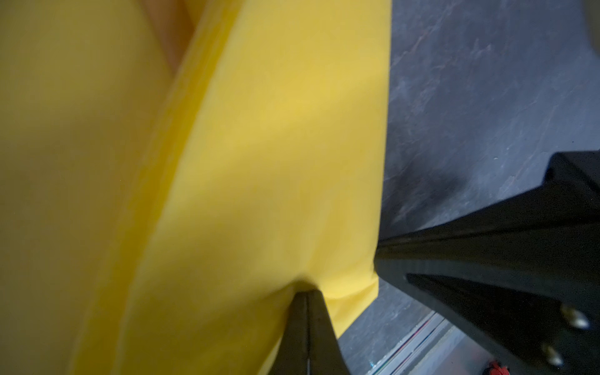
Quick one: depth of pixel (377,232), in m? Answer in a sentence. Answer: The distance between the lens and pixel (377,232) is 0.104 metres.
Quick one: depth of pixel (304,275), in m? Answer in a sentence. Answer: The distance between the lens and pixel (304,275) is 0.087 metres.
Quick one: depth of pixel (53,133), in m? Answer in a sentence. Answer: The distance between the lens and pixel (53,133) is 0.044 metres.
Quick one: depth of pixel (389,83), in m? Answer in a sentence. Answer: The distance between the lens and pixel (389,83) is 0.086 metres.
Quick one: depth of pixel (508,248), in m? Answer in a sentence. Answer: The distance between the lens and pixel (508,248) is 0.071 metres.
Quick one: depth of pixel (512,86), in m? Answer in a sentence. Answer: The distance between the lens and pixel (512,86) is 0.138 metres.
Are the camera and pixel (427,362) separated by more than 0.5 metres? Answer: No
